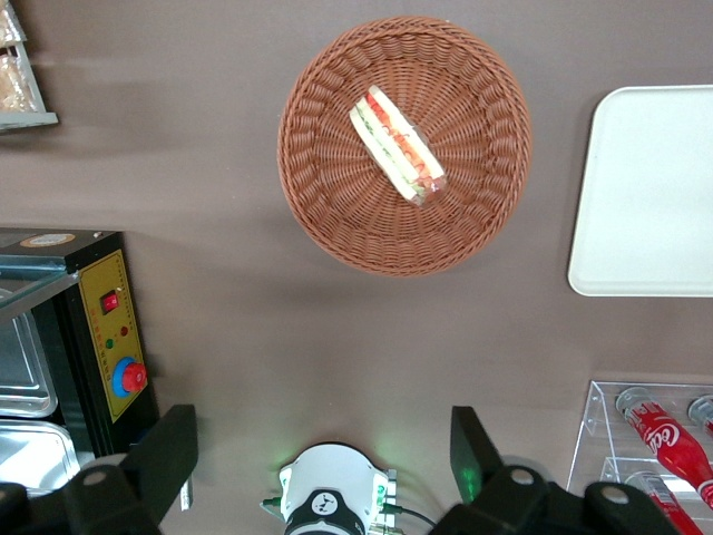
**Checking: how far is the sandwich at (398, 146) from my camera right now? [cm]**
45.6 cm

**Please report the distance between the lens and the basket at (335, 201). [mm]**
570 mm

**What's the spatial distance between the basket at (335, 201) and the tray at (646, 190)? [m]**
0.397 m

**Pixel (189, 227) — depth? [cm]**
61.1 cm

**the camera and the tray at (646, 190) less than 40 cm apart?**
no

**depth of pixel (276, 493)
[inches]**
30.8 in

